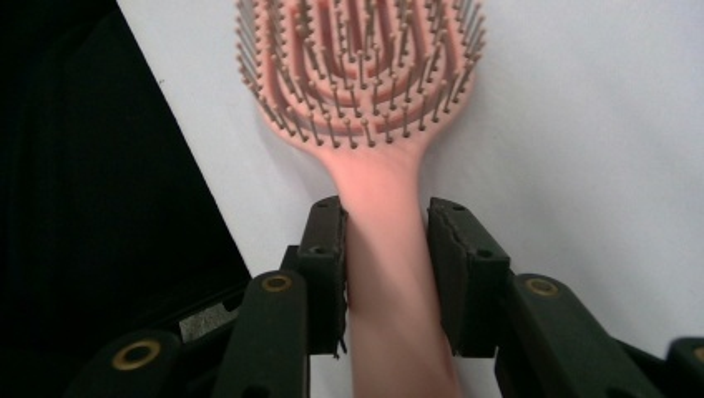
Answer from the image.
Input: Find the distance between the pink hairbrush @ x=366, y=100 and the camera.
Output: approximately 9.0 centimeters
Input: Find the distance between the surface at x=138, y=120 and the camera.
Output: approximately 21.7 centimeters
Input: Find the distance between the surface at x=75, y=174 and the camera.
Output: approximately 21.2 centimeters
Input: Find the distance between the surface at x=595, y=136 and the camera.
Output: approximately 11.0 centimeters
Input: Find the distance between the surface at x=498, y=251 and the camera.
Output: approximately 7.0 centimeters
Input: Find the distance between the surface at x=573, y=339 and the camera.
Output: approximately 5.2 centimeters
